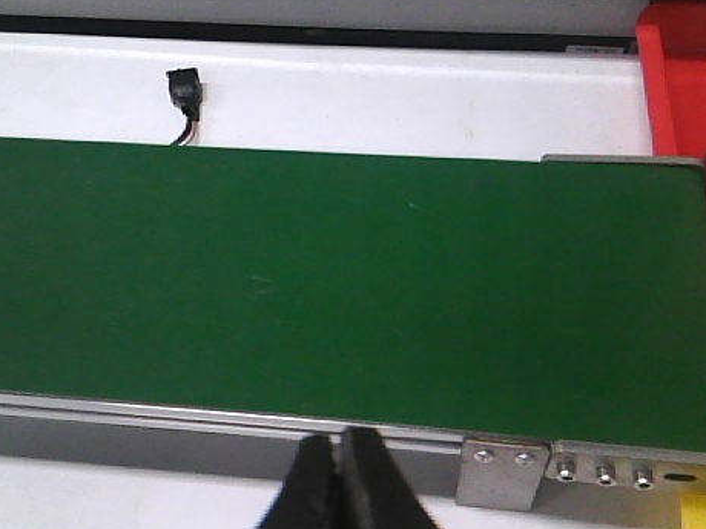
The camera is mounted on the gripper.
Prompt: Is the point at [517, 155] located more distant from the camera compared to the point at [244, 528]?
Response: Yes.

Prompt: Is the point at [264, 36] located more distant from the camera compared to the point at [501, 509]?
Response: Yes.

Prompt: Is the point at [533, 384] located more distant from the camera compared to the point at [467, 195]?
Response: No.

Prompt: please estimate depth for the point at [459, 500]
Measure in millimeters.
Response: 341 millimetres.

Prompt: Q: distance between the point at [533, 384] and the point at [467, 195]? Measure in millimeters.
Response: 103 millimetres.

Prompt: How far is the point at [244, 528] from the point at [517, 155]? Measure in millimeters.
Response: 277 millimetres.

